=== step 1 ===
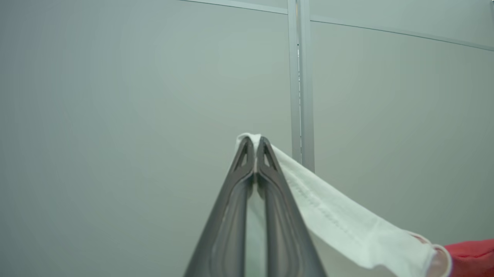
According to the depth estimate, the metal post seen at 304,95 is 568 mm from the camera.
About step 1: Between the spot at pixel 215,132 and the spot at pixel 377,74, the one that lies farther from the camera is the spot at pixel 377,74.
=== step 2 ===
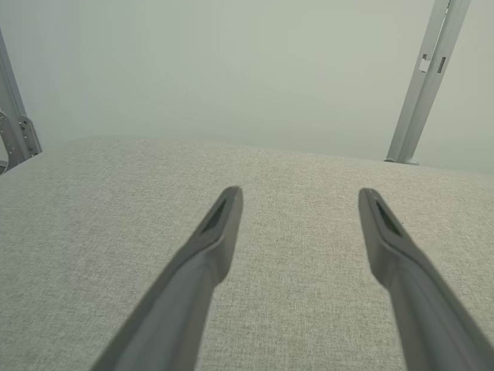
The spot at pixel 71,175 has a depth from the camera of 367 mm.
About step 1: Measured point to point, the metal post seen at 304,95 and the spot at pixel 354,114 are 196 mm apart.
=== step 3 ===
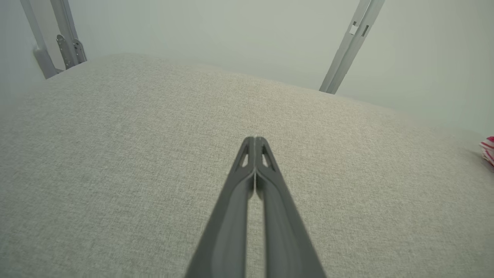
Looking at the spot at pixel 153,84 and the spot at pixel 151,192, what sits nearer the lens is the spot at pixel 151,192.
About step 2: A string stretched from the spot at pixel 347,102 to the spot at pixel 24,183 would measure 614 mm.
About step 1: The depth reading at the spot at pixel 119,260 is 438 mm.
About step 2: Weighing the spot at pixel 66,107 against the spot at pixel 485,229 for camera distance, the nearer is the spot at pixel 485,229.
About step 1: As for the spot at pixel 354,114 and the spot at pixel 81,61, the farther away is the spot at pixel 354,114.
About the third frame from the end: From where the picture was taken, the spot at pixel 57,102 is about 414 mm away.
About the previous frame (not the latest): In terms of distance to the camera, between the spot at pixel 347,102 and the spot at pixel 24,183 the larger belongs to the spot at pixel 347,102.
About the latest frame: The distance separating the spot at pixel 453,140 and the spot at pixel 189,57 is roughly 792 mm.
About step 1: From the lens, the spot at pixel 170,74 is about 473 mm away.
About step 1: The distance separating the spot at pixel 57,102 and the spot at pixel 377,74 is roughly 933 mm.
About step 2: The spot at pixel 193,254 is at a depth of 77 mm.
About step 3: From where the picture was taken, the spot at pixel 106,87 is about 283 mm away.
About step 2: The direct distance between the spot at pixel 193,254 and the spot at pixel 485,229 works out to 342 mm.
